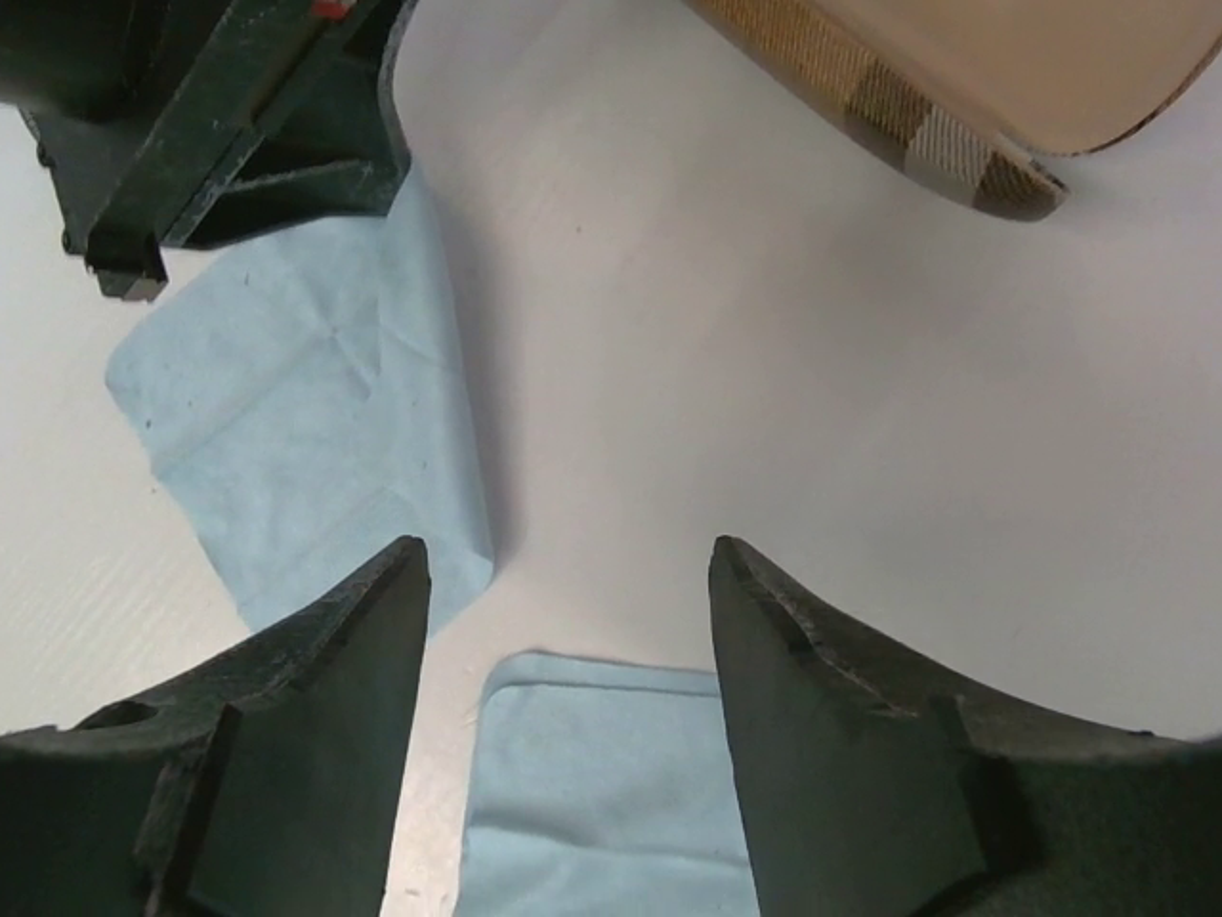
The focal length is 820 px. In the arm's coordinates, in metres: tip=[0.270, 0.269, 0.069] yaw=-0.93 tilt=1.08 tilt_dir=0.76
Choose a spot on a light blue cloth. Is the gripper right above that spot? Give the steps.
Light blue cloth: pixel (287, 377)
Going straight down, the gripper lands at: (623, 569)
Gap right in the picture ≈ -0.100 m
Gap up in the picture ≈ 0.057 m
Picture right, in the arm's axes = (cos(yaw), sin(yaw)) = (cos(-0.93), sin(-0.93)) = (0.598, -0.802)
Picture up, in the arm's axes = (-sin(yaw), cos(yaw)) = (0.802, 0.598)
Move = gap right * picture right + gap up * picture up = -0.100 * (0.598, -0.802) + 0.057 * (0.802, 0.598) = (-0.014, 0.114) m
New position = tip + move = (0.270, 0.269) + (-0.014, 0.114) = (0.256, 0.383) m
Distance to move = sqrt((-0.014)^2 + 0.114^2) = 0.115 m
Lined up (within 0.02 m)? 0.115 >= 0.02, so no
